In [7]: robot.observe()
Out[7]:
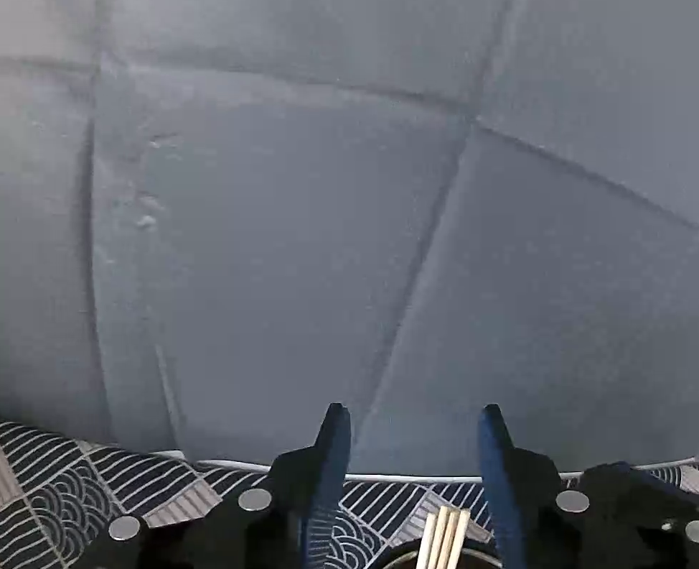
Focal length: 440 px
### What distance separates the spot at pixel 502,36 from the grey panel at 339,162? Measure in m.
0.105 m

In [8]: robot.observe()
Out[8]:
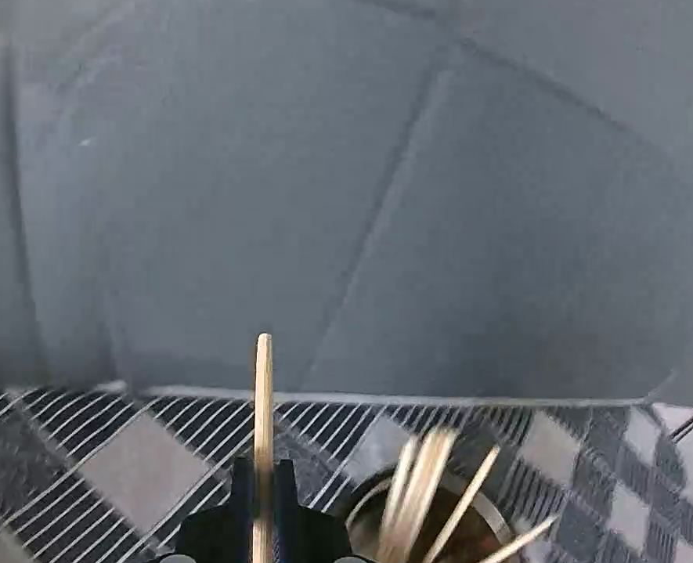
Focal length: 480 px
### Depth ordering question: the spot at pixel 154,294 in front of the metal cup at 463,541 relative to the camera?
no

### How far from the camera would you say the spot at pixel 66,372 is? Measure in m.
0.322 m

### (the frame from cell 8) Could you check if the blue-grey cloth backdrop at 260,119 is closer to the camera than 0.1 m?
no

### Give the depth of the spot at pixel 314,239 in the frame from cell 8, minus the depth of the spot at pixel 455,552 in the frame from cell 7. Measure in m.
0.113 m

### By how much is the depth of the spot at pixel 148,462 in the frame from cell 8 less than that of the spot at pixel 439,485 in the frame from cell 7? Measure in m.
0.071 m

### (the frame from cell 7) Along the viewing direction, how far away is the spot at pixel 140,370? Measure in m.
0.288 m

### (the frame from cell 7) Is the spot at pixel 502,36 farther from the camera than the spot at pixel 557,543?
yes

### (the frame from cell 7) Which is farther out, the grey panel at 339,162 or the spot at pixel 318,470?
the grey panel at 339,162

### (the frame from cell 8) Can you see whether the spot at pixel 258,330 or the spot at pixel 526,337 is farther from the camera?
the spot at pixel 526,337

